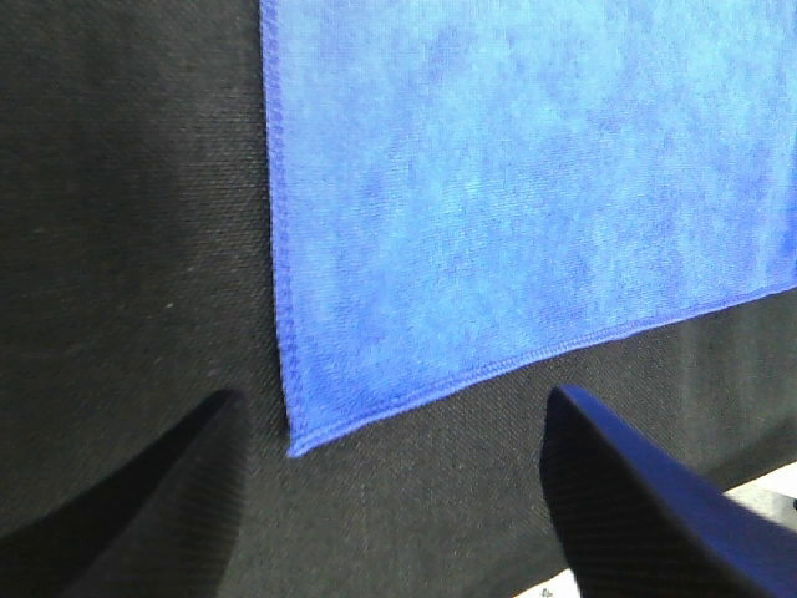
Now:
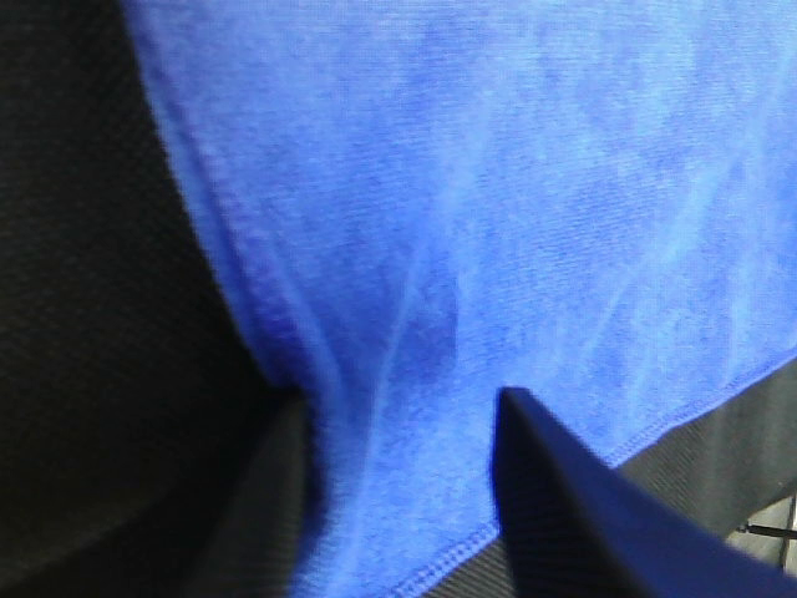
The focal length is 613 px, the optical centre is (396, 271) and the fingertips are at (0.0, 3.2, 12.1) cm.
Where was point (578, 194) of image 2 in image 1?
[544, 142]
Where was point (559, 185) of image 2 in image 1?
[531, 134]
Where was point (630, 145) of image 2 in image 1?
[579, 113]
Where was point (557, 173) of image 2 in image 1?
[528, 127]
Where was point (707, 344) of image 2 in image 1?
[664, 271]
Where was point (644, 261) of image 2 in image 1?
[597, 192]
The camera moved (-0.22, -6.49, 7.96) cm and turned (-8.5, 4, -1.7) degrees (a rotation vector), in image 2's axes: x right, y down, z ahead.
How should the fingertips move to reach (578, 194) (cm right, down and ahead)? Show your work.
Same point in image 1: (544, 142)
Lens distortion: small
Without the rotation = (544, 142) rotated by (8.5, -4, 1.7) degrees = (510, 50)
Disparity in y = 50 - 194 = -144 px
Pixels from centre = 50 - 271 = -221 px
Depth = (focal length * move down - pixels from centre * move ahead) / disparity = (613 * (-6.49) - (-221) * 7.96) / (-144) = (-3978.37 - (-1759.16)) / (-144) = -2219.21 / (-144) = 15.4 cm
Right of the camera = (x - centre x) * depth / focal length = (578 - 396) * 15.4 / 613 = 4.6 cm
Down from the camera = (y - centre y) * depth / focal length = (194 - 271) * 15.4 / 613 = -1.9 cm
Offset = (right, down, depth) - fingertips = (4.6, -1.9, 15.4) - (0.0, 3.2, 12.1) = (4.6, -5.1, 3.3) cm
Between the fingers? no
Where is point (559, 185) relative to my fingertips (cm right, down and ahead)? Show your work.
Same point in image 1: (531, 134)
Lens distortion: small
Without the rotation = (531, 134) rotated by (8.5, -4, 1.7) degrees = (497, 41)
Disparity in y = 41 - 185 = -144 px
Pixels from centre = 41 - 271 = -230 px
Depth = (focal length * move down - pixels from centre * move ahead) / disparity = (613 * (-6.49) - (-230) * 7.96) / (-144) = (-3978.37 - (-1830.8)) / (-144) = -2147.57 / (-144) = 14.9 cm
Right of the camera = (x - centre x) * depth / focal length = (559 - 396) * 14.9 / 613 = 4.0 cm
Down from the camera = (y - centre y) * depth / focal length = (185 - 271) * 14.9 / 613 = -2.1 cm
Offset = (right, down, depth) - fingertips = (4.0, -2.1, 14.9) - (0.0, 3.2, 12.1) = (4.0, -5.3, 2.8) cm
Between the fingers? no
